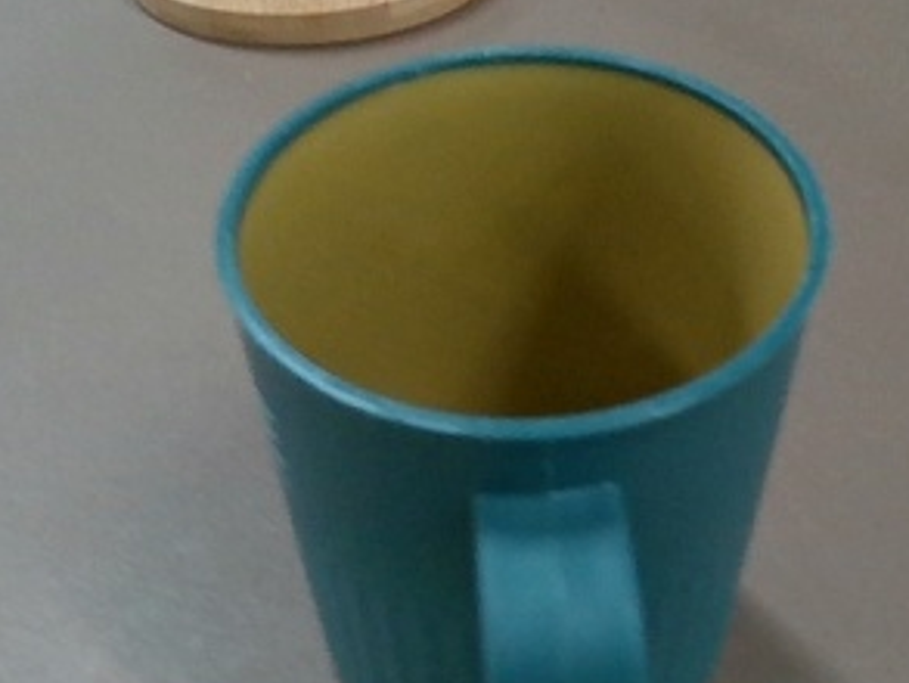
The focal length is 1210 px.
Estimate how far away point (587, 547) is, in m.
0.137
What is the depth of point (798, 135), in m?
0.346
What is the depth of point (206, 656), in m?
0.228
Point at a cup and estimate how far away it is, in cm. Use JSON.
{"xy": [522, 451], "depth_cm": 13.7}
